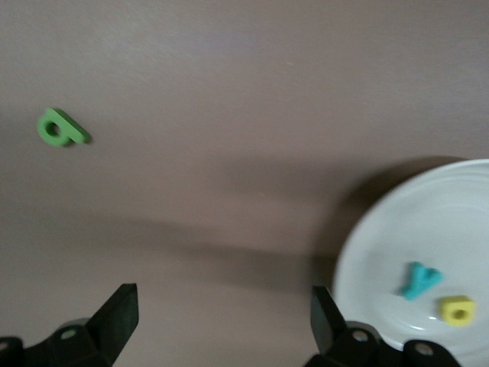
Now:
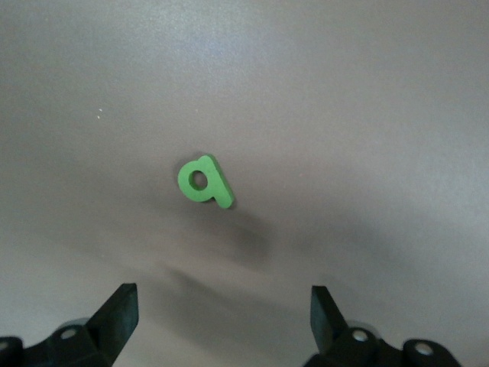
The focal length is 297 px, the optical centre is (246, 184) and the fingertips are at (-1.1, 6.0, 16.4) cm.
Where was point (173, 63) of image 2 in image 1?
out of view
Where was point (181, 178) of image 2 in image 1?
[40, 131]
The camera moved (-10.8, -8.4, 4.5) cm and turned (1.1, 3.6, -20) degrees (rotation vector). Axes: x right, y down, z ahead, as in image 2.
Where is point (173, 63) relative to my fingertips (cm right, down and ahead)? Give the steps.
In image 1: out of view, so can't triangulate
Depth ≈ 16.1 cm
Right of the camera = (x − centre x) × depth / focal length = (173 − 246) × 16.1 / 297 = -4.0 cm
Down from the camera = (y − centre y) × depth / focal length = (63 − 184) × 16.1 / 297 = -6.6 cm
From the fingertips = (right, down, depth) − fingertips = (-4.0, -6.6, 16.1) − (-1.1, 6.0, 16.4) = (-2.9, -12.6, -0.3) cm
Is that point where the fingertips would close? no
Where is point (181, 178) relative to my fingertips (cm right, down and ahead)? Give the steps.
In image 1: (40, 131)
Lens distortion: small
Corrected for the turn = (40, 131) rotated by (-1.1, -3.6, 20) degrees = (44, 61)
Shift in x = 44 − 181 = -137 px
Pixels from centre = 44 − 246 = -202 px
Depth = (focal length × move right − pixels from centre × move ahead) / shift = (297 × (-10.8) − (-202) × 4.5) / (-137) = (-3207.6 − (-909)) / (-137) = -2298.6 / (-137) = 16.8 cm
Right of the camera = (x − centre x) × depth / focal length = (181 − 246) × 16.8 / 297 = -3.7 cm
Down from the camera = (y − centre y) × depth / focal length = (178 − 184) × 16.8 / 297 = -0.3 cm
From the fingertips = (right, down, depth) − fingertips = (-3.7, -0.3, 16.8) − (-1.1, 6.0, 16.4) = (-2.6, -6.3, 0.4) cm
Is that point where the fingertips would close? no
